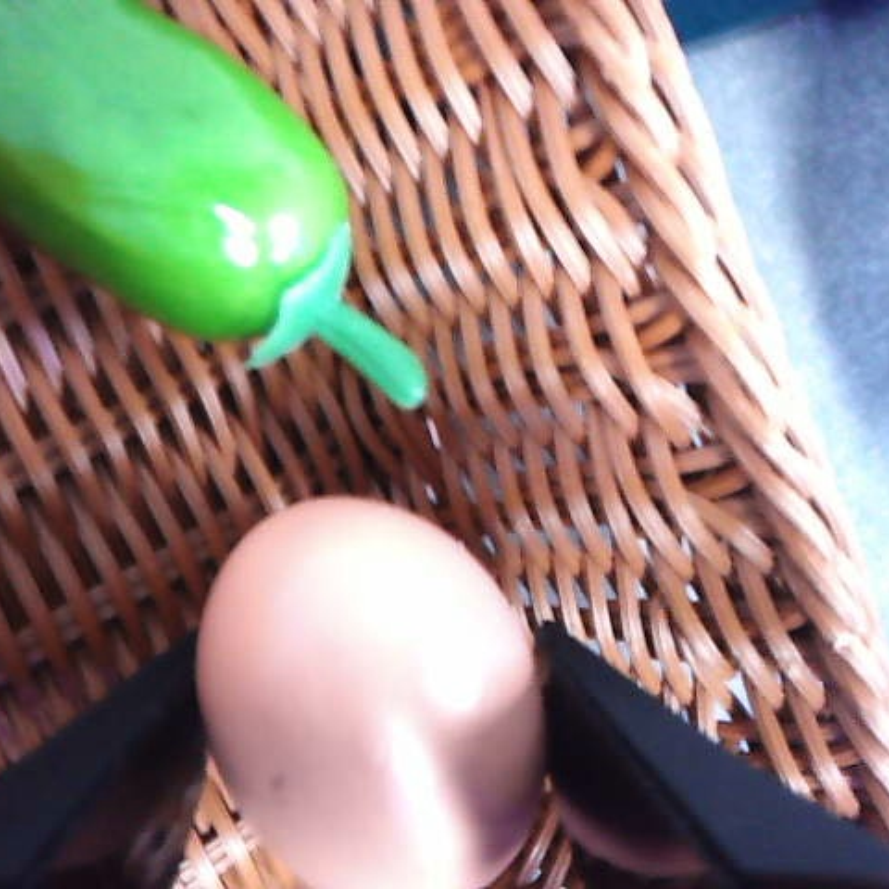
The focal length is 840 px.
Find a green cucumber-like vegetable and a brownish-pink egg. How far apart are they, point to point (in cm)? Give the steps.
Green cucumber-like vegetable: at (84, 149), depth ≈ 9.2 cm
Brownish-pink egg: at (375, 695), depth ≈ 8.9 cm
Gap in the image plane ≈ 6.6 cm
Depth gap = 9.2 − 8.9 = 0.3 cm
Straight-line distance = √(gap in the image plane² + depth gap²) = √(6.6² + 0.3²) = 6.6 cm
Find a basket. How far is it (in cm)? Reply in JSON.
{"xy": [604, 371], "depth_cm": 11.2}
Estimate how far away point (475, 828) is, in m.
0.090
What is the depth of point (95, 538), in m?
0.123
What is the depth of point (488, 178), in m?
0.111
